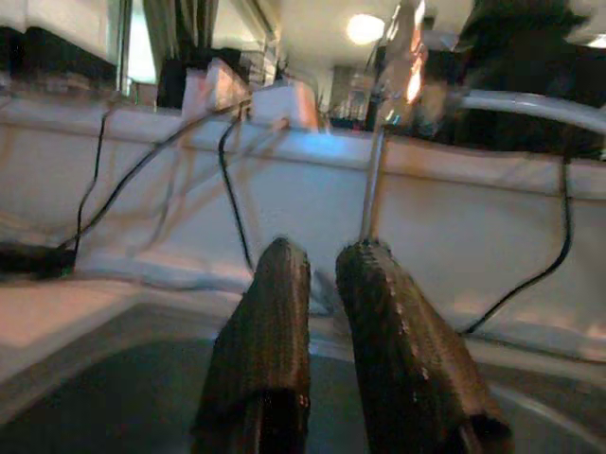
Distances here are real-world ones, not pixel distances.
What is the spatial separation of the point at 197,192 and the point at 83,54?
1.053ft

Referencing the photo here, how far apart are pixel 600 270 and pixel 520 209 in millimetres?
126

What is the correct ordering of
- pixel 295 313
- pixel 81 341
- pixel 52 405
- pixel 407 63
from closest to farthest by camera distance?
pixel 295 313 → pixel 407 63 → pixel 52 405 → pixel 81 341

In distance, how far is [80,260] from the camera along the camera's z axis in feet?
1.747

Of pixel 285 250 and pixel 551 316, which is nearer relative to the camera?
pixel 285 250

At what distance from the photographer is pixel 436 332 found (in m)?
0.065

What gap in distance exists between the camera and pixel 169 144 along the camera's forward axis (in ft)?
1.469

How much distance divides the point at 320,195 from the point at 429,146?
143 mm

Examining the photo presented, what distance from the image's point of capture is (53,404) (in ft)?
0.992

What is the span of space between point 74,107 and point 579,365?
2.311 ft

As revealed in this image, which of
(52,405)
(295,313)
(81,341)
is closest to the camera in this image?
(295,313)

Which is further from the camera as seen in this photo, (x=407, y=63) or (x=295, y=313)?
(x=407, y=63)

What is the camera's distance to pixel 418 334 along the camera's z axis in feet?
0.210

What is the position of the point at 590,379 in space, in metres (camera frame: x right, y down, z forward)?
(0.319, 0.175, 0.418)

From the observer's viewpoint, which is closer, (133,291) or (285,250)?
(285,250)

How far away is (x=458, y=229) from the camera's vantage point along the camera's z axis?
18.32 inches

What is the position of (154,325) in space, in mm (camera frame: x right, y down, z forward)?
(-165, 115, 420)

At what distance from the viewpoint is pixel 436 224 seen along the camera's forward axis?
469 mm

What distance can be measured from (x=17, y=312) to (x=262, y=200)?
0.302 metres

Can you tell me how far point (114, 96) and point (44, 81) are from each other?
0.077m

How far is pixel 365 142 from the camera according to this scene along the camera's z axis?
1.471ft

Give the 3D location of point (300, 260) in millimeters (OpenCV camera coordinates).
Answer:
(-1, 9, 87)

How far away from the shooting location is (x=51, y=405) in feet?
0.986
